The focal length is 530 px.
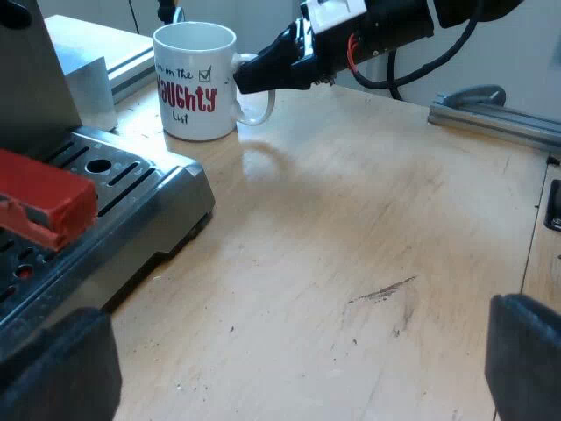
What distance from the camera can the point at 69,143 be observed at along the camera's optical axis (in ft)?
1.45

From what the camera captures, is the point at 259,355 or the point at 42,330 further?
the point at 259,355

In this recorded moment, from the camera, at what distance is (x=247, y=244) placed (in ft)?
1.44

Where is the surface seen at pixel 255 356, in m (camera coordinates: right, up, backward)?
(-0.021, -0.088, -0.354)

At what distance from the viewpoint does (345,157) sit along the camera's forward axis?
548 millimetres

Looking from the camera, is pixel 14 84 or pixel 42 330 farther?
pixel 14 84

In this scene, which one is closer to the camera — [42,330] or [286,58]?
[42,330]

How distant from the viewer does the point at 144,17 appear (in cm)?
143.4

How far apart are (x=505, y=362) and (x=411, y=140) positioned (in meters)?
0.49

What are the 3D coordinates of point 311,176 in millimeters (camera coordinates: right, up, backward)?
(23, 46, -519)

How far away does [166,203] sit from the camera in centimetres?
39.7

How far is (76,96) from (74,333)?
449 mm

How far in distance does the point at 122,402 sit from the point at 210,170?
25.3 centimetres

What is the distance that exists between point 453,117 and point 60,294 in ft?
1.49

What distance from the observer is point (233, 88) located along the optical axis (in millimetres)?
540

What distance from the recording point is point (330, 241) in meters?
0.45

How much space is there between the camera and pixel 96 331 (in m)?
0.11
